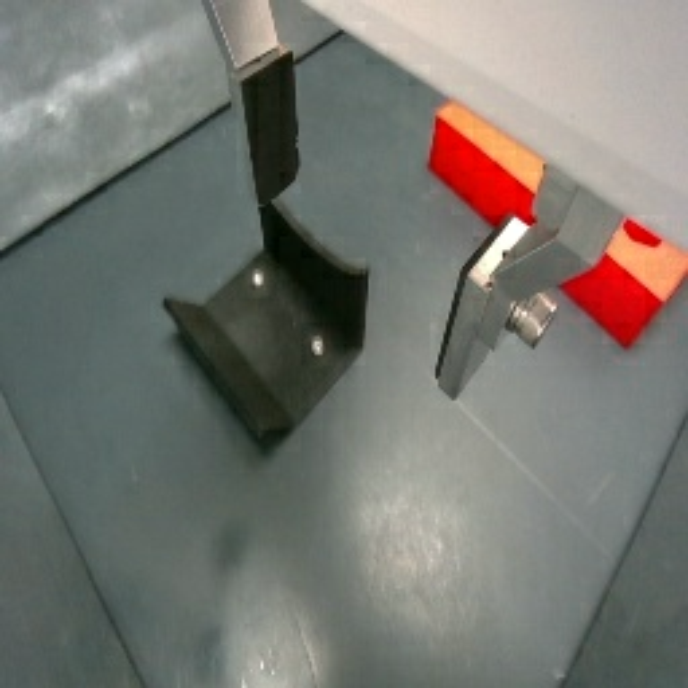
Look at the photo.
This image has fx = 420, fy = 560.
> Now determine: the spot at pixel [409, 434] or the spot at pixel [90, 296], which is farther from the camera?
spot at pixel [90, 296]
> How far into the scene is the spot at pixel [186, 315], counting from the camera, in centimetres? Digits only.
32.4
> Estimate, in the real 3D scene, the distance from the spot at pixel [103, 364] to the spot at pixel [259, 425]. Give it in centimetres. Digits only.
15.5
